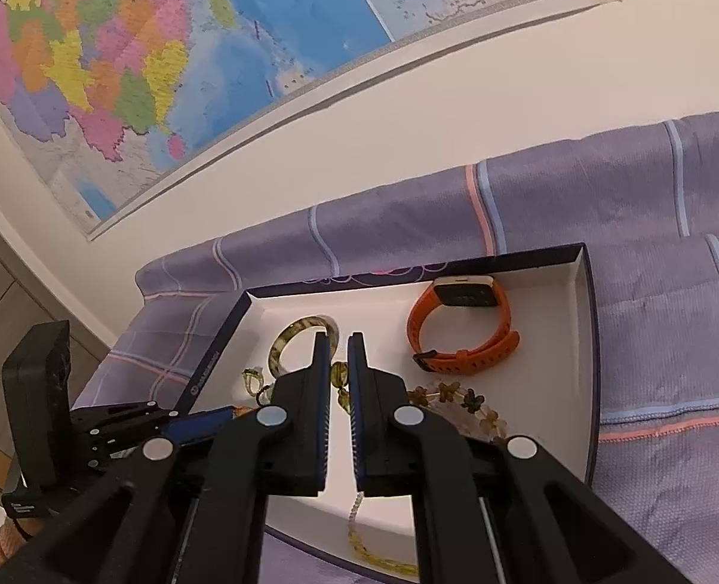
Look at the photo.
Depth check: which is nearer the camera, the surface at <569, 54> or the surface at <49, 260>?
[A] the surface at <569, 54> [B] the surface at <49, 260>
A
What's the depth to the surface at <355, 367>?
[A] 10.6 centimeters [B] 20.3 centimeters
A
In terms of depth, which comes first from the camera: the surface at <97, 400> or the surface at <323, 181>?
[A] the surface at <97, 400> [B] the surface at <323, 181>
B
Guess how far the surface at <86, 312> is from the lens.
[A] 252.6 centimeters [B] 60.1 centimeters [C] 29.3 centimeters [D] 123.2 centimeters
D
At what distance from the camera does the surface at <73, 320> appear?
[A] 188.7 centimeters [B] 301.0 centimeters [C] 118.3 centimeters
C
